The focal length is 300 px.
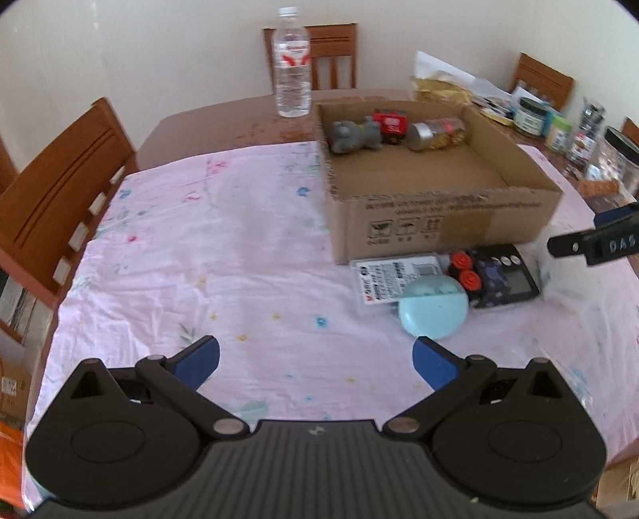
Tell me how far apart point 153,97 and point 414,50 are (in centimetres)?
121.0

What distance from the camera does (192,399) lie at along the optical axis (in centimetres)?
6.9

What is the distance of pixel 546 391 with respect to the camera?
0.219 feet

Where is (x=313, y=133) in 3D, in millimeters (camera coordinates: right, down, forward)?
(-4, -222, 457)

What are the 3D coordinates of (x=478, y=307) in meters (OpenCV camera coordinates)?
(0.143, 0.035, 0.232)

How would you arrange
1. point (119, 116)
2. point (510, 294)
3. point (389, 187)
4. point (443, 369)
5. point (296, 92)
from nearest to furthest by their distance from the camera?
point (443, 369)
point (510, 294)
point (389, 187)
point (296, 92)
point (119, 116)

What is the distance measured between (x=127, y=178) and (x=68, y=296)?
238mm

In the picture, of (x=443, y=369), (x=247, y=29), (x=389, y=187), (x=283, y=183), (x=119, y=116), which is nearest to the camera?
(x=443, y=369)

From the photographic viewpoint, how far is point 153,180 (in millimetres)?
387

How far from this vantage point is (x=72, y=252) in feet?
1.192

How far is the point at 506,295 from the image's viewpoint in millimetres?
222

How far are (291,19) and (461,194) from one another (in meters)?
0.426

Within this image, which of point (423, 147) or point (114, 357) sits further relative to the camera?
point (423, 147)

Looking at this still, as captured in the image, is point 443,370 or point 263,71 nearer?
point 443,370

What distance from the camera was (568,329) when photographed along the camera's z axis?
20.9 centimetres

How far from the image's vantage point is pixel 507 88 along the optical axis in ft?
3.851

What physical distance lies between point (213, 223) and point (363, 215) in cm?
17.3

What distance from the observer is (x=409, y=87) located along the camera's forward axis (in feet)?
3.881

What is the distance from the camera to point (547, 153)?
437 mm

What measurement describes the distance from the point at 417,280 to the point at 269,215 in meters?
0.176

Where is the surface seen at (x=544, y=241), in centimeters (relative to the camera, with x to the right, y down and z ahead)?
(24.2, -2.8, 24.7)

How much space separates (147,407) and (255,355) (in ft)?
0.533

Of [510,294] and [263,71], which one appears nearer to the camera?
[510,294]
